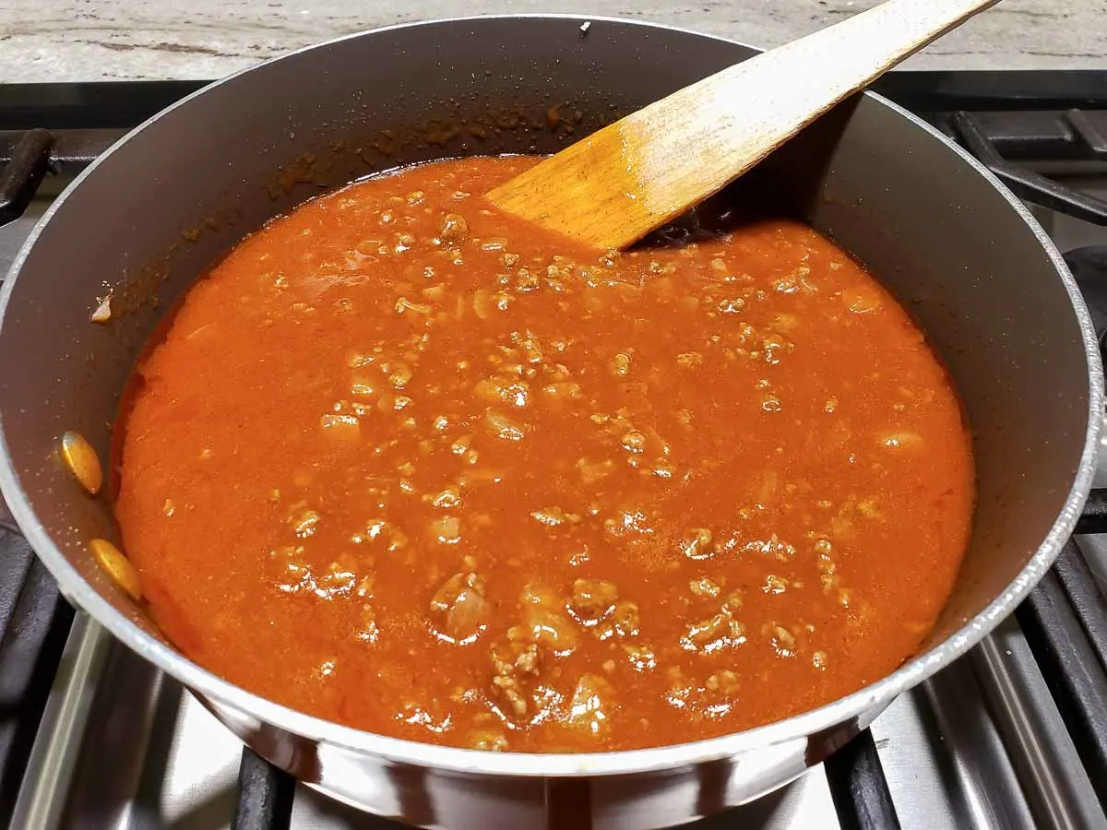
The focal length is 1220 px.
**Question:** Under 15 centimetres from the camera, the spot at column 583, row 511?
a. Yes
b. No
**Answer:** b

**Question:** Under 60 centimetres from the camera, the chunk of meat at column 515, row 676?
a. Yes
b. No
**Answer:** a

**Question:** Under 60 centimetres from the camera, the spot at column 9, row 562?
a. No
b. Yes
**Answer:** b

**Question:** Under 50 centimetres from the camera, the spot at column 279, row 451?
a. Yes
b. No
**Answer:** a

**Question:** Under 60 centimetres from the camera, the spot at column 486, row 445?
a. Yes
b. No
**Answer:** a

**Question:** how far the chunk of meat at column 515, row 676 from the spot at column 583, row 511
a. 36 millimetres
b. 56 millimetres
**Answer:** b

